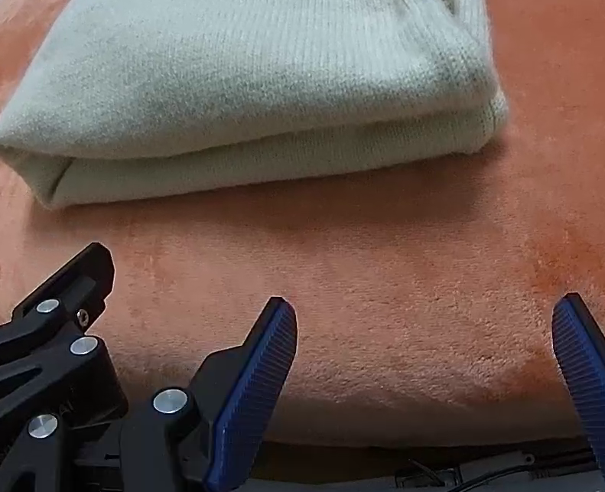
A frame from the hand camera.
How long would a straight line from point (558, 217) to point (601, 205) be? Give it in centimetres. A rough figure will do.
2cm
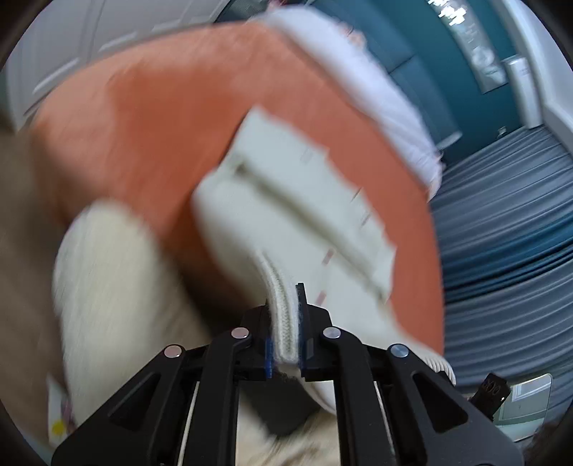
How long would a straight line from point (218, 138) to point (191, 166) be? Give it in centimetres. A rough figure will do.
8cm
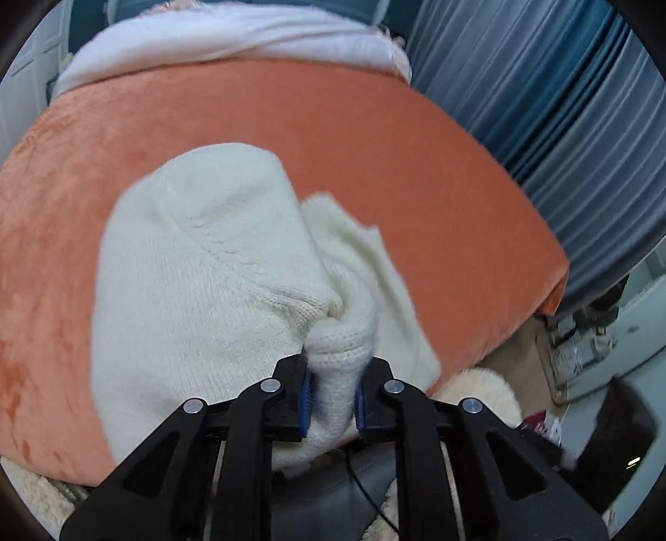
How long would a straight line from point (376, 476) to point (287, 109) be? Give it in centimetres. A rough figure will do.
69cm
